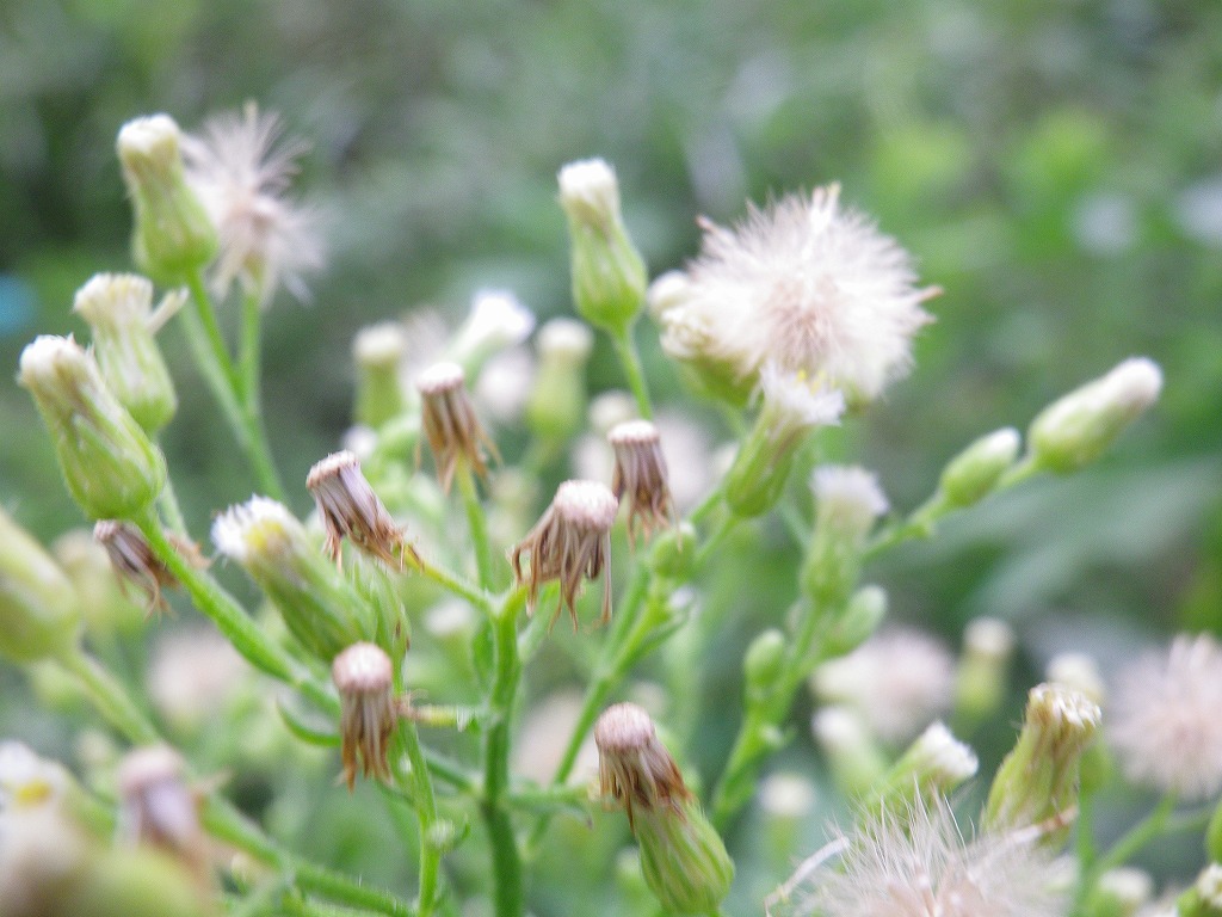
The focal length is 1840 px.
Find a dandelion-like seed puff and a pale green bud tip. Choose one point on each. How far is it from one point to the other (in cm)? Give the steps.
Dandelion-like seed puff: pixel (797, 297), depth ≈ 6.6 cm
Pale green bud tip: pixel (1093, 414), depth ≈ 7.3 cm
Difference across the image ≈ 1.3 cm
Depth difference = 7.3 − 6.6 = 0.7 cm
Distance = √(difference across the image² + depth difference²) = √(1.3² + 0.7²) = 1.5 cm
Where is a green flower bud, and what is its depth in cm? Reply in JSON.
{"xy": [91, 430], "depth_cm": 5.7}
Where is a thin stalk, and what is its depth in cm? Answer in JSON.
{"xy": [220, 607], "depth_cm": 5.7}
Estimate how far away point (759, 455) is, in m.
0.062
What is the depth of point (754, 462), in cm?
6.2
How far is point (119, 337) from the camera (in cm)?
6.5
